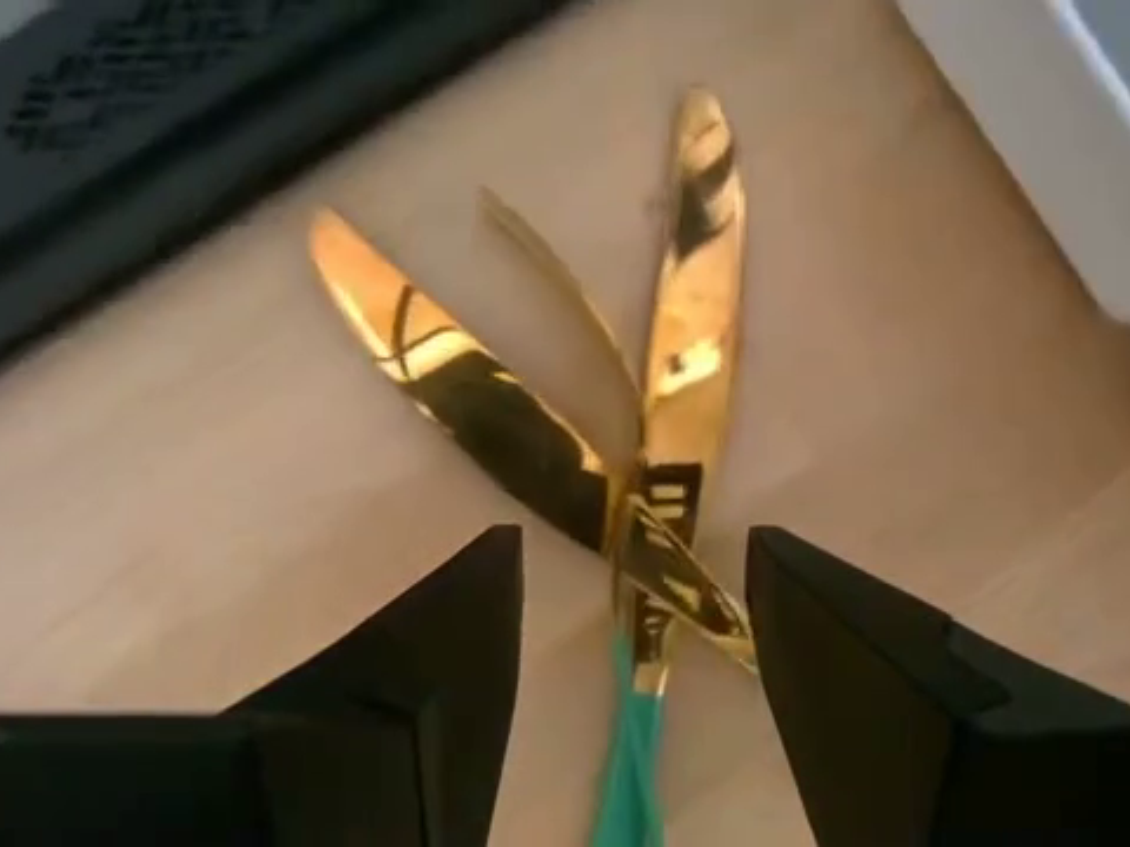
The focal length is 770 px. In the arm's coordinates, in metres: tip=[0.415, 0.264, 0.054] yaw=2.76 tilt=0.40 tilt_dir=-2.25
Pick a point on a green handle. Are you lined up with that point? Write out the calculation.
Green handle: pixel (627, 735)
Where the gripper would land: (596, 529)
Error right in the picture: about 0.007 m
Error up in the picture: about -0.045 m
Picture right, in the arm's axes = (cos(yaw), sin(yaw)) = (cos(2.76), sin(2.76)) = (-0.928, 0.372)
Picture up, in the arm's axes = (-sin(yaw), cos(yaw)) = (-0.372, -0.928)
Move = error right * picture right + error up * picture up = 0.007 * (-0.928, 0.372) + (-0.045) * (-0.372, -0.928) = (0.010, 0.044) m
New position = tip + move = (0.415, 0.264) + (0.010, 0.044) = (0.425, 0.308) m
Length of the move = sqrt(0.010^2 + 0.044^2) = 0.045 m
Lined up (within 0.02 m)? 0.045 >= 0.02, so no
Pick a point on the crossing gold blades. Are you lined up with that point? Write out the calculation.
Crossing gold blades: pixel (646, 471)
Where the gripper would land: (596, 529)
Error right in the picture: about 0.011 m
Error up in the picture: about 0.012 m
Picture right, in the arm's axes = (cos(yaw), sin(yaw)) = (cos(2.76), sin(2.76)) = (-0.928, 0.372)
Picture up, in the arm's axes = (-sin(yaw), cos(yaw)) = (-0.372, -0.928)
Move = error right * picture right + error up * picture up = 0.011 * (-0.928, 0.372) + 0.012 * (-0.372, -0.928) = (-0.015, -0.007) m
New position = tip + move = (0.415, 0.264) + (-0.015, -0.007) = (0.400, 0.257) m
Length of the move = sqrt((-0.015)^2 + (-0.007)^2) = 0.017 m
Lined up (within 0.02 m)? 0.017 < 0.02, so yes
